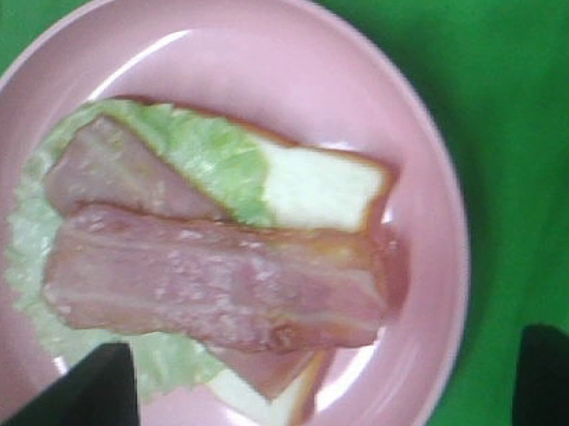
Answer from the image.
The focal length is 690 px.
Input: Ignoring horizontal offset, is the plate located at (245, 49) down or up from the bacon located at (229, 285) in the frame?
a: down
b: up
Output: b
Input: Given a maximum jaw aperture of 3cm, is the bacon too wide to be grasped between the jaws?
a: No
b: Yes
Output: b
